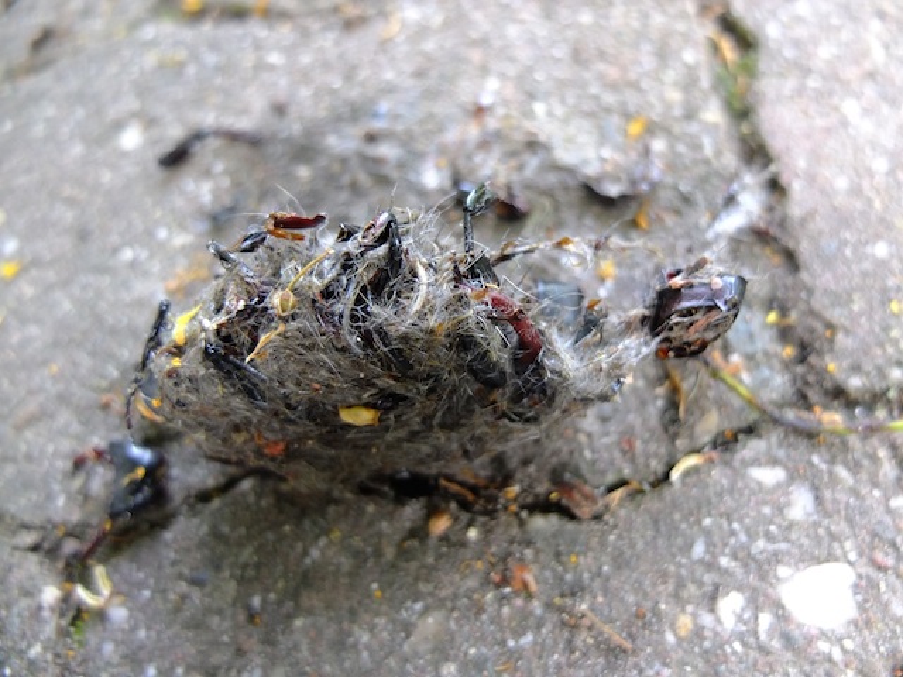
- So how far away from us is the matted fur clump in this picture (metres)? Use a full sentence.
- The distance between the lens and the matted fur clump is 0.094 m.
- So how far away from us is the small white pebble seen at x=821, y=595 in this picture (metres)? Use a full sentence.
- The distance between the lens and the small white pebble seen at x=821, y=595 is 0.108 m.
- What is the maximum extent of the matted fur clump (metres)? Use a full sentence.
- The longest side of the matted fur clump is approximately 0.044 m.
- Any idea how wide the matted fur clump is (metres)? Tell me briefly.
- The matted fur clump is roughly 0.019 m across.
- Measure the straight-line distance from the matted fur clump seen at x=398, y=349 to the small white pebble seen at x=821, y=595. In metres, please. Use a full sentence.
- The actual distance between the matted fur clump seen at x=398, y=349 and the small white pebble seen at x=821, y=595 is close to 0.042 m.
